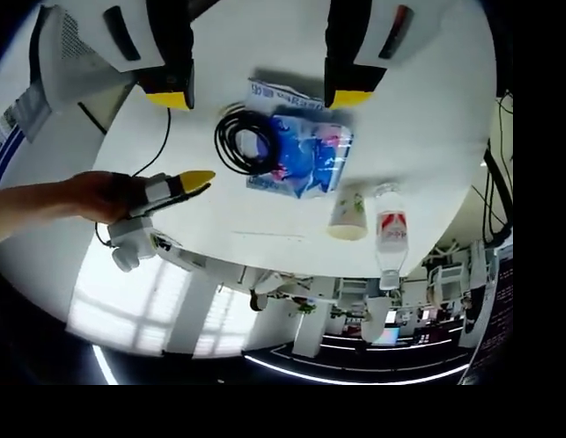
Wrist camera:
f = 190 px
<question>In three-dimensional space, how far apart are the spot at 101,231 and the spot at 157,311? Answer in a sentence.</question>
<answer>The real-world distance between the spot at 101,231 and the spot at 157,311 is approximately 153.2 cm.</answer>
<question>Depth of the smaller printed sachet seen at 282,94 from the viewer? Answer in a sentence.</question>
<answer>In this image, the depth of the smaller printed sachet seen at 282,94 is roughly 19.2 cm.</answer>
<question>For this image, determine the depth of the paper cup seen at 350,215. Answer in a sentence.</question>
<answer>Looking through the camera, the paper cup seen at 350,215 is about 27.3 cm away.</answer>
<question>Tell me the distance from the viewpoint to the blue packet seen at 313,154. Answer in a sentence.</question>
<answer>Measured from the camera, the blue packet seen at 313,154 is 23.2 cm away.</answer>
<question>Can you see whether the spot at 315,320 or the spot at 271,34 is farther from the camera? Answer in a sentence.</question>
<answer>Checking the spot at 315,320 against the spot at 271,34, the farther from the camera turns out to be the spot at 315,320.</answer>
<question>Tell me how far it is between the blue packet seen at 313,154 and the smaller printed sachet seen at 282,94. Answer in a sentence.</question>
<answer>From the blue packet seen at 313,154 to the smaller printed sachet seen at 282,94 it is 8.8 cm.</answer>
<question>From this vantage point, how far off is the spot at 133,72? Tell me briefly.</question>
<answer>The spot at 133,72 sits 5.9 cm from the camera.</answer>
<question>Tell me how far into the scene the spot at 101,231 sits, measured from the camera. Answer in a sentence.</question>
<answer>Along the camera's viewing axis, the spot at 101,231 is 175.0 cm out.</answer>
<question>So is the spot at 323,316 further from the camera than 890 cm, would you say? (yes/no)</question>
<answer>No.</answer>
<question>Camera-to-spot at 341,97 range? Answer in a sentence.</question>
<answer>The camera sees the spot at 341,97 at a depth of 8.2 cm.</answer>
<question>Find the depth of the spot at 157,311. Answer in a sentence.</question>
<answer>The distance from the camera to the spot at 157,311 is 220.8 cm.</answer>
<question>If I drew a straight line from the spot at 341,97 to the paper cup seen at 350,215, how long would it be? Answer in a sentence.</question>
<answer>A straight line from the spot at 341,97 to the paper cup seen at 350,215 would be 23.6 cm long.</answer>
